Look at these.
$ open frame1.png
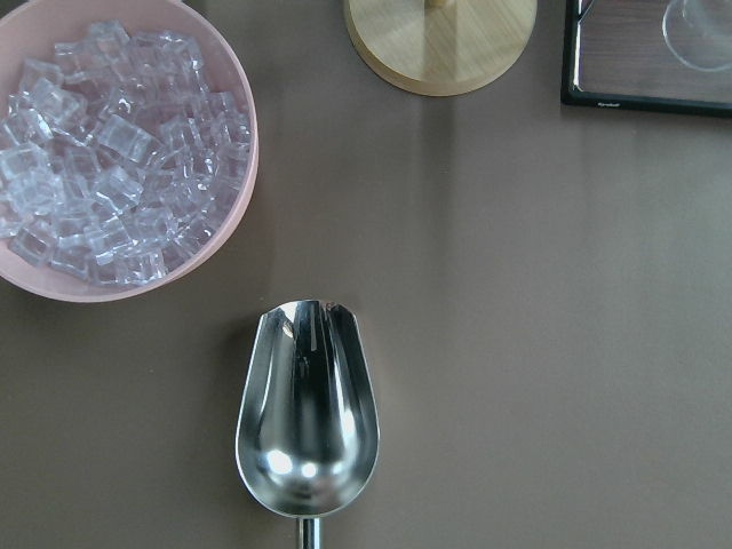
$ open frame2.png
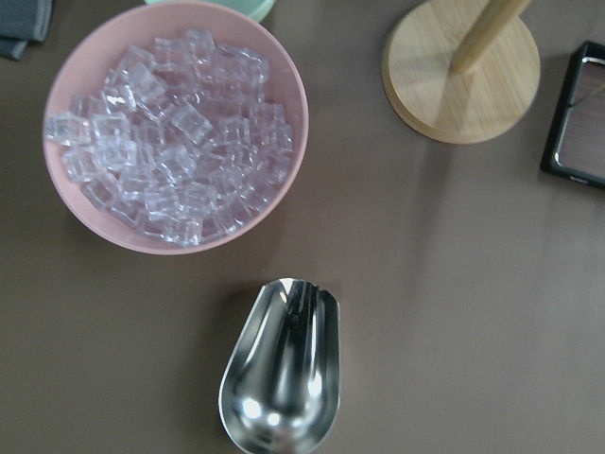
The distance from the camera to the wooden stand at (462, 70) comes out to 0.411 meters.
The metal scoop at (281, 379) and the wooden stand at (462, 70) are 0.326 meters apart.
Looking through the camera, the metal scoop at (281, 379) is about 0.369 meters away.
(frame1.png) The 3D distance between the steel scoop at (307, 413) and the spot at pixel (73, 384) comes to 0.185 meters.
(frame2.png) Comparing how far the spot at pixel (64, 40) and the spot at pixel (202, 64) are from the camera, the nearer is the spot at pixel (202, 64).
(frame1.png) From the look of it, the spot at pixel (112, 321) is 0.406 meters from the camera.
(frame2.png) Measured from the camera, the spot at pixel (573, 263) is 0.404 meters away.
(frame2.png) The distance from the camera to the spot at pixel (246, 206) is 0.350 meters.
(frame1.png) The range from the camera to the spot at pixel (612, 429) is 0.388 meters.
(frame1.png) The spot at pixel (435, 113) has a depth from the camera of 0.415 meters.
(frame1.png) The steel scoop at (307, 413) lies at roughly 0.369 meters from the camera.
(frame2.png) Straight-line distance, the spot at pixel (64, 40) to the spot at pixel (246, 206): 0.276 meters.
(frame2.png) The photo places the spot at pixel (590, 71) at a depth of 0.418 meters.
